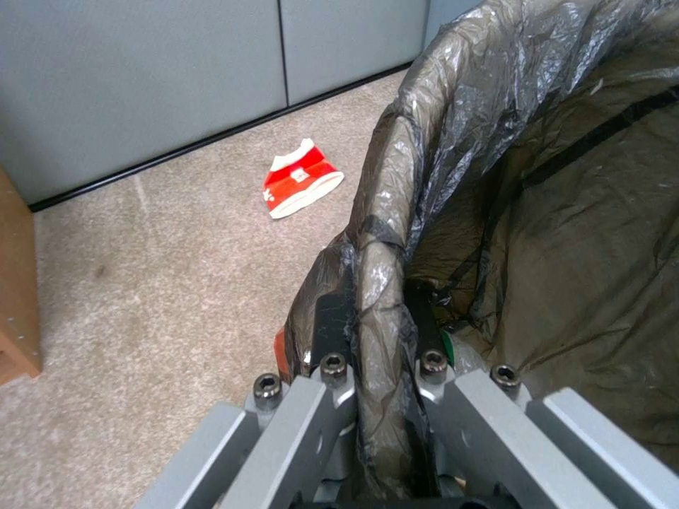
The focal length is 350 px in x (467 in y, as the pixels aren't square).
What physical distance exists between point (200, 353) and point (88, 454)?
0.162 metres

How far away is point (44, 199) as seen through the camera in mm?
709

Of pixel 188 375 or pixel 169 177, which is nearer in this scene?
pixel 188 375

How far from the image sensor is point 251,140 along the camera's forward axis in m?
0.837

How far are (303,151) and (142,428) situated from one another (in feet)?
1.612

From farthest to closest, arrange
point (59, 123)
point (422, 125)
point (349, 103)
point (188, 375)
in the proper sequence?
point (349, 103), point (59, 123), point (188, 375), point (422, 125)

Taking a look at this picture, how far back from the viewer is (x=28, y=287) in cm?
56.8

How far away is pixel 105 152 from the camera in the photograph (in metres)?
0.733

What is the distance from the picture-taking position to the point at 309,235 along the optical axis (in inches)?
26.35

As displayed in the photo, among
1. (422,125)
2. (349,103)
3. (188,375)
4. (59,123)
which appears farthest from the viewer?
(349,103)

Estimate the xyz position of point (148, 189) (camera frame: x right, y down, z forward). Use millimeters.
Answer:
(-409, -106, 740)

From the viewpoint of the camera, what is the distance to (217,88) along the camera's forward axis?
0.788m

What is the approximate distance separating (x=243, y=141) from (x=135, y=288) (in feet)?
1.196

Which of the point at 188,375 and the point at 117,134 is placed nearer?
the point at 188,375

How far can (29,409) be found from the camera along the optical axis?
0.479m

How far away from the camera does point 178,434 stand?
0.463 metres

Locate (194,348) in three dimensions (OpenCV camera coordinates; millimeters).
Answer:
(-223, 108, 533)

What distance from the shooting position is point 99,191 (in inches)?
29.08

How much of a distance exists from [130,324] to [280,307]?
0.239 m

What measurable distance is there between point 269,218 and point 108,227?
315 millimetres

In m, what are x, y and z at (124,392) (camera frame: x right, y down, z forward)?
(-0.309, 0.147, 0.494)

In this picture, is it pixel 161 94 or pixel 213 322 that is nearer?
pixel 213 322

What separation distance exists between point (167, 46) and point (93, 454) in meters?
0.556
